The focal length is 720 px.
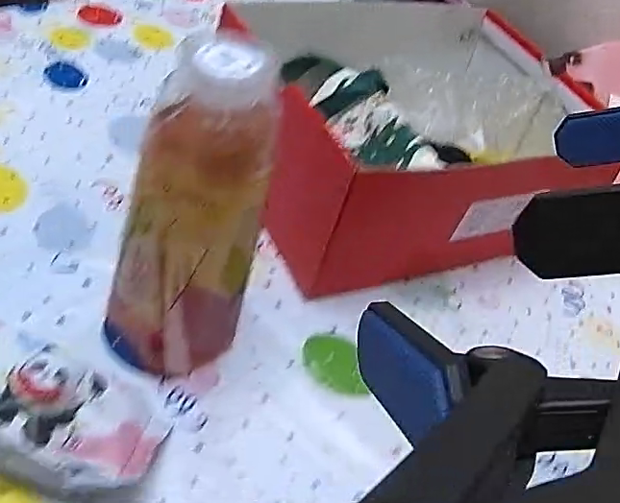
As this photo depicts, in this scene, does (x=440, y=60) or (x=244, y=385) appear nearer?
(x=244, y=385)

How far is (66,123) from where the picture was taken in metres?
0.539

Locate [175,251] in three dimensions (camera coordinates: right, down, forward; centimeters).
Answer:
(-6.4, 0.1, 33.9)

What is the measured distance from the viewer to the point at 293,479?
37.3 cm

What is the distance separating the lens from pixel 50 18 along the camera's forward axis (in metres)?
0.644

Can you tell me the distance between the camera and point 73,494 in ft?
1.084

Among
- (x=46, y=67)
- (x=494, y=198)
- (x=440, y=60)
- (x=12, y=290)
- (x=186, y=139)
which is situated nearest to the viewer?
(x=186, y=139)

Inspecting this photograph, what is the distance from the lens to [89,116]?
552 mm

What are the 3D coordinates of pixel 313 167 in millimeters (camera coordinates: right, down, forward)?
(3, -51, 442)

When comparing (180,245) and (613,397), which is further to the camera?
(180,245)

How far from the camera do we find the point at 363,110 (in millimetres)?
534

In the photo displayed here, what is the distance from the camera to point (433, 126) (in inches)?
26.20

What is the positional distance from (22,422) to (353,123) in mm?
325

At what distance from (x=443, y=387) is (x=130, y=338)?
0.304 metres

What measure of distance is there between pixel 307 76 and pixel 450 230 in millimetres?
199

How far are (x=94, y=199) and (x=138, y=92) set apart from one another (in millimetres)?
148

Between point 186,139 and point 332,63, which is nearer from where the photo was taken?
point 186,139

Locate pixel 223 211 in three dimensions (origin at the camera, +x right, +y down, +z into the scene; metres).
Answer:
(-0.039, -0.018, 0.327)

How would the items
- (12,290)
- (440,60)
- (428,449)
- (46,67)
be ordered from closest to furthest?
(428,449) → (12,290) → (46,67) → (440,60)

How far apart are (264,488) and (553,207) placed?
0.846 ft

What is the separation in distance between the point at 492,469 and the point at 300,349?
363mm

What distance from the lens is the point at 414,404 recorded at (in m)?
0.117

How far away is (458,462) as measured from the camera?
3.05 inches
